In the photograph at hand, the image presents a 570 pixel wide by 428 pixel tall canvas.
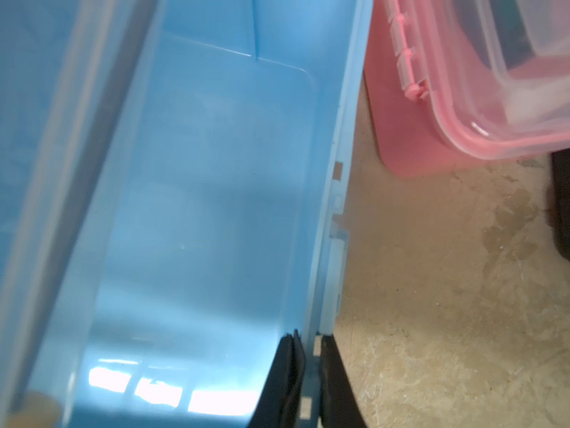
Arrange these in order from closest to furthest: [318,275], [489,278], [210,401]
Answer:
1. [318,275]
2. [210,401]
3. [489,278]

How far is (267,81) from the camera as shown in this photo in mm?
166

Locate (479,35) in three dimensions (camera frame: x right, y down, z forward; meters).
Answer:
(0.081, -0.070, 0.095)

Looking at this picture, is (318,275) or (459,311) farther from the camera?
(459,311)

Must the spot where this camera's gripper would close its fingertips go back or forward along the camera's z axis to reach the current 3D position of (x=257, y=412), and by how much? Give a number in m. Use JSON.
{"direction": "back", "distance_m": 0.034}

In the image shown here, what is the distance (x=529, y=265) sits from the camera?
173mm

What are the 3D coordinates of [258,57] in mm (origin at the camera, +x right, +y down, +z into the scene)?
(-18, -100, 166)

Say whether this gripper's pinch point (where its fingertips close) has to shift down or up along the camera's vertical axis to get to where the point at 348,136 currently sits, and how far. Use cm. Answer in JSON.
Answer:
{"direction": "up", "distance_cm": 7.9}

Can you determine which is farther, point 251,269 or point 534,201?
point 534,201

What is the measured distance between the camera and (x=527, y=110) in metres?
0.09

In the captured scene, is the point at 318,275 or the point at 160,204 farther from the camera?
the point at 160,204

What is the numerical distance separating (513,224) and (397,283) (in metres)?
0.11

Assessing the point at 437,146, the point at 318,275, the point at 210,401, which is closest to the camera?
the point at 318,275

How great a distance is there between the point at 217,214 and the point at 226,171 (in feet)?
0.09

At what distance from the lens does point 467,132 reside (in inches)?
3.87

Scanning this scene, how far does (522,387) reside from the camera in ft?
0.54

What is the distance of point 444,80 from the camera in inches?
3.94

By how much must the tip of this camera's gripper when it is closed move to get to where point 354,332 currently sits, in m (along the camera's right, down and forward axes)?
(0.040, 0.023, 0.062)

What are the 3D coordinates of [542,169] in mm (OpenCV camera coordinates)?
(209, -34, 182)

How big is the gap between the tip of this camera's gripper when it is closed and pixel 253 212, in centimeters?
8.7

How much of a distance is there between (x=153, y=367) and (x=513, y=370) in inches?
9.68

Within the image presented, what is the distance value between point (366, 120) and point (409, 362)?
0.525ft

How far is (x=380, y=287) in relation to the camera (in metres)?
0.16

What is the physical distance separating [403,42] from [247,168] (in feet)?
0.35

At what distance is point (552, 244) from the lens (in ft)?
0.58

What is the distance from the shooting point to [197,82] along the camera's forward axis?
16.4 centimetres

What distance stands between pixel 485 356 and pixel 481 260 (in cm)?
6.4
